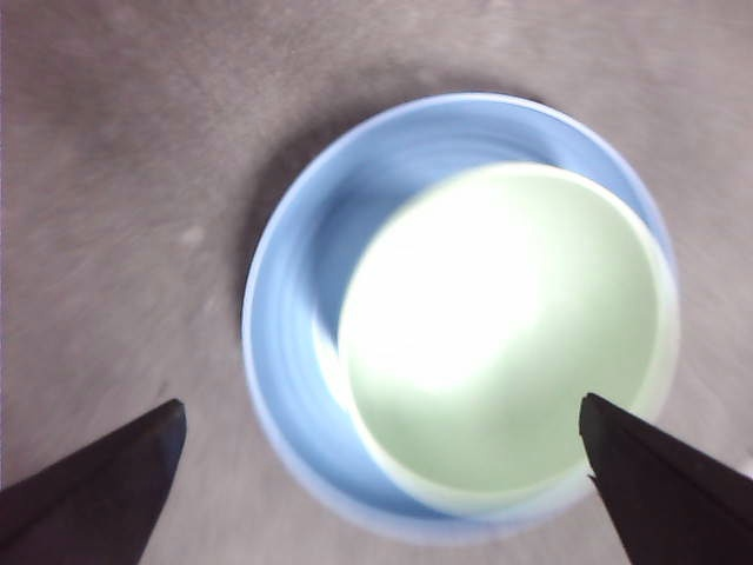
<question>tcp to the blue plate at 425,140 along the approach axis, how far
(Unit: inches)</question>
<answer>5.4 in</answer>
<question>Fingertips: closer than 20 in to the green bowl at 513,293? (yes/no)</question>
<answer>Yes</answer>
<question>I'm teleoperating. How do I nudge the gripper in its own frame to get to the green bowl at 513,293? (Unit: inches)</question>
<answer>Right by 2.4 in, down by 1.0 in, forward by 5.4 in</answer>
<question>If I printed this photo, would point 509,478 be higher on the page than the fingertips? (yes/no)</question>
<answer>No</answer>
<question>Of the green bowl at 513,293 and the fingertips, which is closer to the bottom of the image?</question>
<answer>The fingertips</answer>
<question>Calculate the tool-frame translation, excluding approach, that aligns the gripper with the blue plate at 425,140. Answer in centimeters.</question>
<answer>Right by 1.6 cm, up by 4.8 cm</answer>
